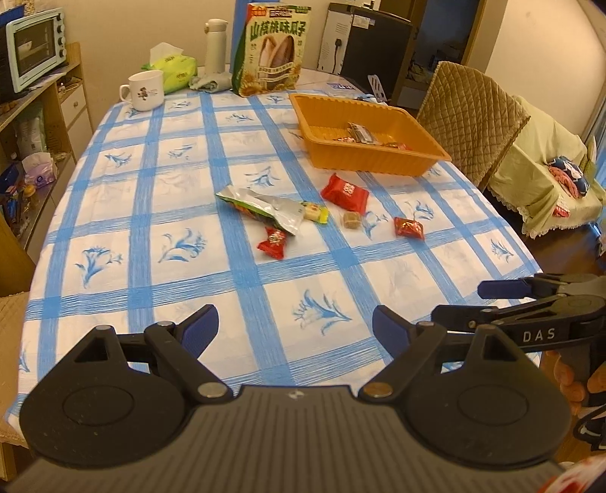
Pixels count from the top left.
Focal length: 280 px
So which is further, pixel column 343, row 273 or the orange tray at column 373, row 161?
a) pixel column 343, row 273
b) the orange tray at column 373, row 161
b
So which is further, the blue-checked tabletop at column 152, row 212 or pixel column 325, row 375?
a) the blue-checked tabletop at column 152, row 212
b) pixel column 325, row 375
a
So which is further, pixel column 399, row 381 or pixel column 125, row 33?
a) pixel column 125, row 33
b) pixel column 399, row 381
a
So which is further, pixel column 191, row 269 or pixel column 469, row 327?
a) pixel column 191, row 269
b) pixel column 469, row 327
a
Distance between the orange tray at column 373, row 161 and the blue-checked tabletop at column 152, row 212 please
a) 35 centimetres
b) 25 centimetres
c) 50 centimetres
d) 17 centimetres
a
